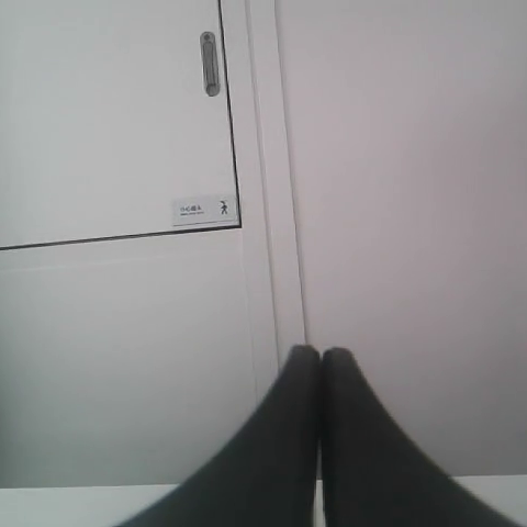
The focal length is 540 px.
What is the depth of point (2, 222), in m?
1.119
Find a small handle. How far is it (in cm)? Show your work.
Location: (210, 65)
Opposite edges: (207, 32), (212, 95)
Apparent size = sqrt((212 - 207)**2 + (95 - 32)**2) = 63 px
Physical size ~ 12.0 cm
Depth = focal length * physical size / apparent size = 540 * 12.0 / 63 = 102.9 cm
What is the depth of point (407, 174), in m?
0.940
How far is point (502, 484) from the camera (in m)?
0.668
